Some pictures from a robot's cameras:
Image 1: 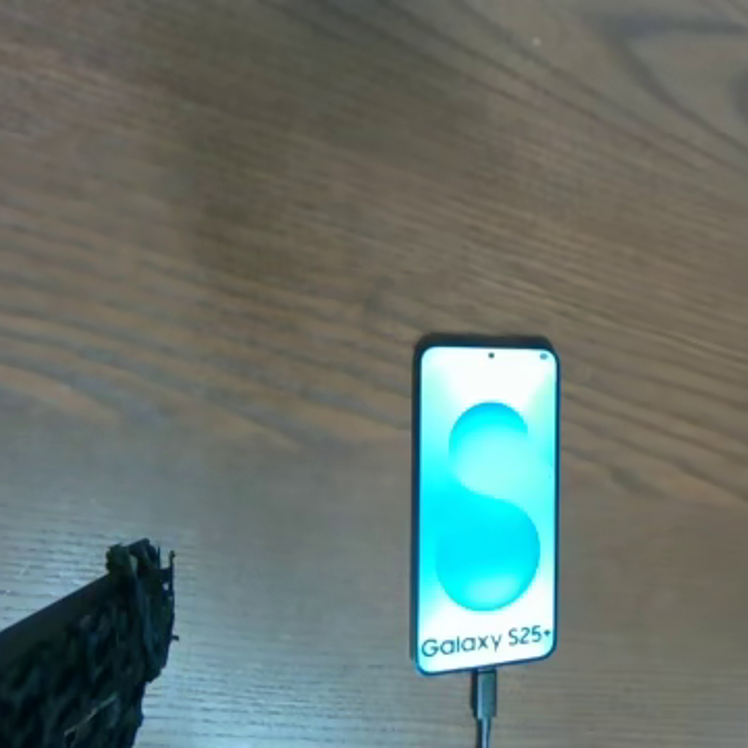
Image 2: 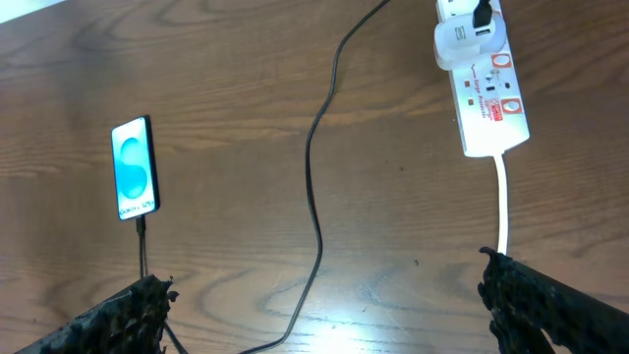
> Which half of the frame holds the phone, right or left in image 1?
right
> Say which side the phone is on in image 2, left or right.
left
